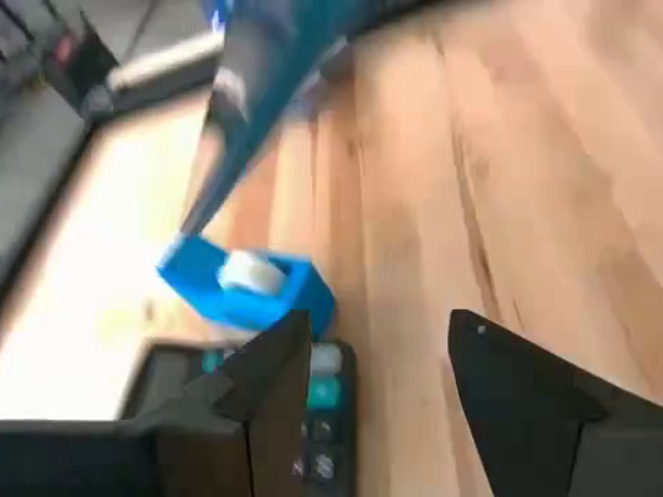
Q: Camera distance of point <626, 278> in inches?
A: 11.0
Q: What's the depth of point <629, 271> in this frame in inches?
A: 11.0
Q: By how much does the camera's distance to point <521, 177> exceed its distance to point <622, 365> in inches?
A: 4.4
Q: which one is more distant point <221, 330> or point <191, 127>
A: point <191, 127>
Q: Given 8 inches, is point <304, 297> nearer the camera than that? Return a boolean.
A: False
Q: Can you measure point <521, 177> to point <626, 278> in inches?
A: 4.6
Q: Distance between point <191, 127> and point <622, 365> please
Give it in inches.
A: 22.6
